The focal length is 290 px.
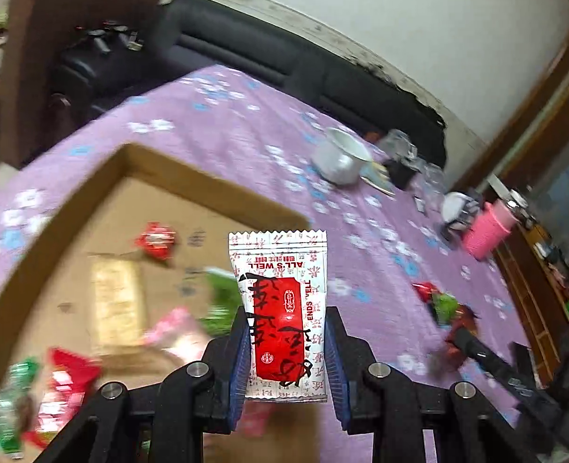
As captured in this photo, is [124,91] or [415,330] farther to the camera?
[124,91]

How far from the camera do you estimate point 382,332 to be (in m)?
0.29

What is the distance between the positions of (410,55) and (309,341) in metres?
1.83

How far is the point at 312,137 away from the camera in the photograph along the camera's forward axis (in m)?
0.55

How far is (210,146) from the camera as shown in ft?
1.17

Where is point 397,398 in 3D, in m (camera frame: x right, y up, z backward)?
(0.030, -0.044, -0.063)

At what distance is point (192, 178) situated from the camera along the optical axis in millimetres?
265

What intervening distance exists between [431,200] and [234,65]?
3.801 ft

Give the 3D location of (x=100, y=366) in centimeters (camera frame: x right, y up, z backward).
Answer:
(-11.5, -8.4, -13.9)

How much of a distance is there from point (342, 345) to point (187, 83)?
526mm

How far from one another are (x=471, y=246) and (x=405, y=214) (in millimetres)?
220

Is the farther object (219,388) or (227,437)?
(227,437)

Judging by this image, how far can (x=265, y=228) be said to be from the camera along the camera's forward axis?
0.30 meters

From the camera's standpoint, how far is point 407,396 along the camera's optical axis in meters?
0.06

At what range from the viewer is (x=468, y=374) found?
1.002ft

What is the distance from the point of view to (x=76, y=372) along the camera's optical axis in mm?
119

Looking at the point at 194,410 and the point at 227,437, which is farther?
the point at 227,437

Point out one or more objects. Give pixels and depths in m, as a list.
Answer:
- cardboard box (55, 221): 0.158 m
- white-and-red sachet (278, 315): 0.109 m
- white mug (339, 157): 0.412 m
